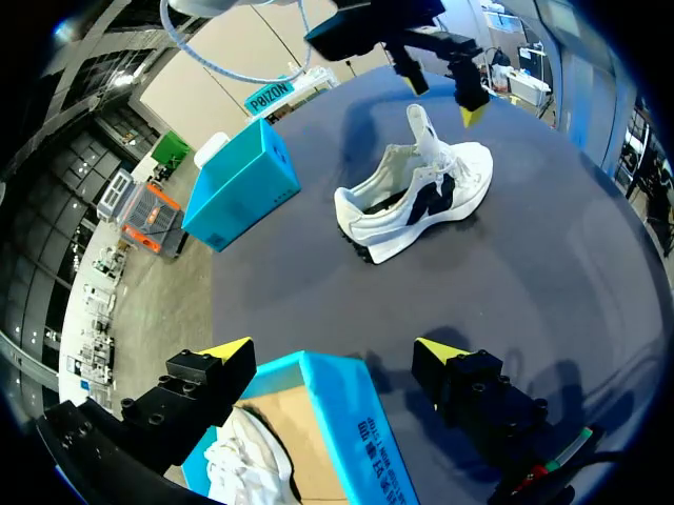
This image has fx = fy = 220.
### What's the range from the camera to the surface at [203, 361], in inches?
2.7 inches.

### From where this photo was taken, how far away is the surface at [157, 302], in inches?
99.3 inches.

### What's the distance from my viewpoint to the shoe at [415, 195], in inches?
10.6 inches.

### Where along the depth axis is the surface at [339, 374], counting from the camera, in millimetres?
204 millimetres.

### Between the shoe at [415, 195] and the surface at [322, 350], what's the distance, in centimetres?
26.0 centimetres.

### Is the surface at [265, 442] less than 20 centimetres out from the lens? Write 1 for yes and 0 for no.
0

